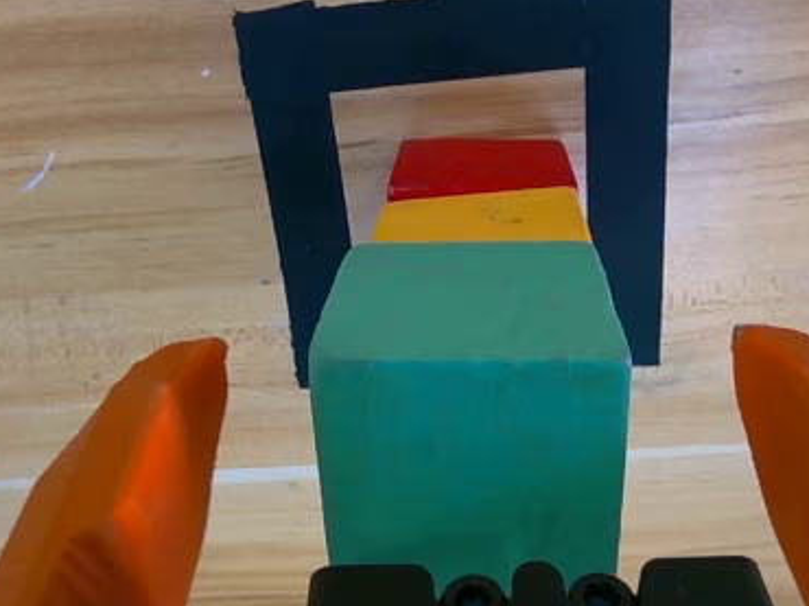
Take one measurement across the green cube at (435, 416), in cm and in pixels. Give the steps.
Physical span ≈ 4.0 cm
Endpoints: (313, 416), (626, 416)
Span in pixels = 626 - 313 = 313 px
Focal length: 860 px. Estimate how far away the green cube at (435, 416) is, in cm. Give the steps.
Distance from the camera = focal length * physical span / span in pixels = 860 * 4.0 / 313 = 11.0 cm
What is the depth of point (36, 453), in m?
0.262
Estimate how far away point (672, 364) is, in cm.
23.9
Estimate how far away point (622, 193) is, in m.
0.218
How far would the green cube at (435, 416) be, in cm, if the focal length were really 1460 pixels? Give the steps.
Distance from the camera = focal length * physical span / span in pixels = 1460 * 4.0 / 313 = 18.7 cm
